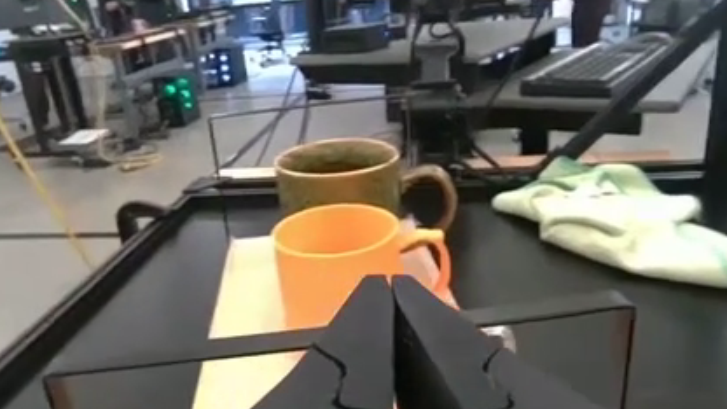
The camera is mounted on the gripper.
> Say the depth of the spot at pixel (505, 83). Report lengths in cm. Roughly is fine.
~116 cm.
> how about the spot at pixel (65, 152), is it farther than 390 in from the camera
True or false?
False.
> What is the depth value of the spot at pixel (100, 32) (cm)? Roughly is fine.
~446 cm.
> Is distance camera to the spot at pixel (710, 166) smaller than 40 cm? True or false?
False.
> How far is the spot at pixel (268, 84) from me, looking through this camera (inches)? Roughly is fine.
~215 in.
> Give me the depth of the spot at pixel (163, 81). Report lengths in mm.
~5093 mm.
